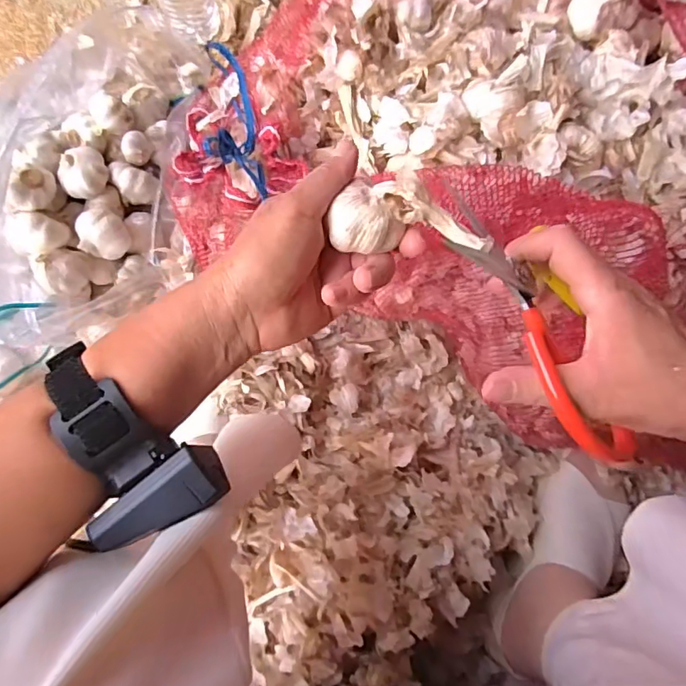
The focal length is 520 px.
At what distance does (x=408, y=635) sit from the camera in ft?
1.600

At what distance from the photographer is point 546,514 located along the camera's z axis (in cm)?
56.7

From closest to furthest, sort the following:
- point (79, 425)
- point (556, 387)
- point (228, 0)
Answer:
point (79, 425)
point (556, 387)
point (228, 0)

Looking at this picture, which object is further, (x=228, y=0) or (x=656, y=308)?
(x=228, y=0)

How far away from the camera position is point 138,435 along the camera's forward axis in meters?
0.260

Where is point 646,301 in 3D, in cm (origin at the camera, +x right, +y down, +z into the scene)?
(16.0, -2.3, 28.5)

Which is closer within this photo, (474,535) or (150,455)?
(150,455)

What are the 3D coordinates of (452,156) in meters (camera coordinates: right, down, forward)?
(0.103, -0.179, 0.492)

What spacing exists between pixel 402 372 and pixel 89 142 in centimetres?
42.5

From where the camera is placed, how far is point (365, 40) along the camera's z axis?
18.64 inches

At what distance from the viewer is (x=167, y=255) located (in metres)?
0.551

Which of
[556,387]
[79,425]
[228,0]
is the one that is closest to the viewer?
[79,425]

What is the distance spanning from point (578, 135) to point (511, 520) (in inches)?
14.68

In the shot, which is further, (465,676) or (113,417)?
(465,676)

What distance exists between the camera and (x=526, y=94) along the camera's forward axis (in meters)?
0.482

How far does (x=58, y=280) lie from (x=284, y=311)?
353 millimetres

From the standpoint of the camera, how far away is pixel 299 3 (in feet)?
1.682

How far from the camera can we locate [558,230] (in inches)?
11.46

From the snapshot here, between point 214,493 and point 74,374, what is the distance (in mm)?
93

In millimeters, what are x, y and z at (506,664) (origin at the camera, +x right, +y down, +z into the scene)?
(164, 326, 565)

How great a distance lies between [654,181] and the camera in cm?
46.9

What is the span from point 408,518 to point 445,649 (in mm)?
190

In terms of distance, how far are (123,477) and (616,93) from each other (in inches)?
20.21
